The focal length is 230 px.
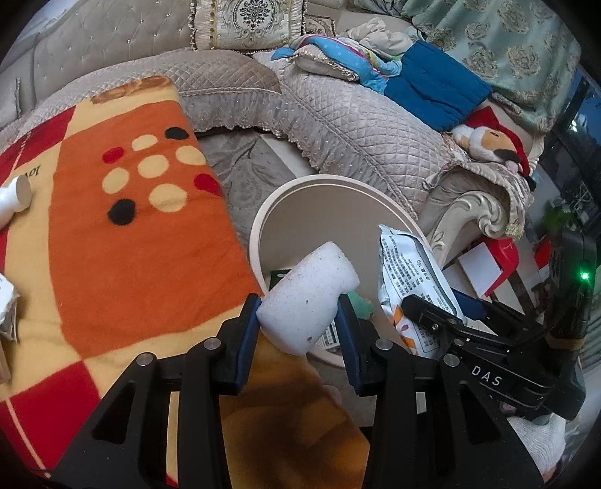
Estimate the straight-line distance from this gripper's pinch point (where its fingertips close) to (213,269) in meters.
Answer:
0.061

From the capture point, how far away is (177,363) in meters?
0.070

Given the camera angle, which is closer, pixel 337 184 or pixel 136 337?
pixel 136 337

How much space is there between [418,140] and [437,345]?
2.153 feet

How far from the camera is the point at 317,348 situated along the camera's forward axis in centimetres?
20.0

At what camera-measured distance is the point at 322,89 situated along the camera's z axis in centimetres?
76.0

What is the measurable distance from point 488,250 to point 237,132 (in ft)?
4.294

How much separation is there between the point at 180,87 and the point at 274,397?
1.037 metres

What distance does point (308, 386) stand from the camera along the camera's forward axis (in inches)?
4.73

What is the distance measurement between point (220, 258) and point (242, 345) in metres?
0.085

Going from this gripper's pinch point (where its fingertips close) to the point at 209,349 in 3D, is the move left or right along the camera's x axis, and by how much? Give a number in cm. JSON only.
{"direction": "left", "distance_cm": 3.1}

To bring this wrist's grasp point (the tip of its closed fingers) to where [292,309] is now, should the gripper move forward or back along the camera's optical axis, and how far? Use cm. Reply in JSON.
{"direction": "back", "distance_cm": 3.2}

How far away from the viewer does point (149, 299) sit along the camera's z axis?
122 millimetres

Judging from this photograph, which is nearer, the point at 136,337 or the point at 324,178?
the point at 136,337

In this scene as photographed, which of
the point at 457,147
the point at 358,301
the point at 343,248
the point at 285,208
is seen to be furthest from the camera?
the point at 457,147

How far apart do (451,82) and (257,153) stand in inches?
37.96

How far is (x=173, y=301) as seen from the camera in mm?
127

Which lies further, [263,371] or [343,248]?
[343,248]

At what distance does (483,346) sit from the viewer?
95 millimetres

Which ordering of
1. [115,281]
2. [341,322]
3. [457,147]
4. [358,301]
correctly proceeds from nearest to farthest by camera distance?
[341,322], [115,281], [358,301], [457,147]

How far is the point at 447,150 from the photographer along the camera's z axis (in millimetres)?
631

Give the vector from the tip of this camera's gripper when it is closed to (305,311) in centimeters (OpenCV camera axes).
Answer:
(0.4, -0.6, -3.1)

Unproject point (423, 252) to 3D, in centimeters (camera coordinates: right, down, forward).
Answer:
(10.5, 0.5, 17.4)

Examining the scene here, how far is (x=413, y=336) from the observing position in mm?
151

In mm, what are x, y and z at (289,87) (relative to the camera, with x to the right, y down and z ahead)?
(-38, -733, 890)

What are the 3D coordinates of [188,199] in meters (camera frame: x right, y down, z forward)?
(-0.089, -0.038, 0.171)

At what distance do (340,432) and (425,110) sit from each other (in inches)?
40.64
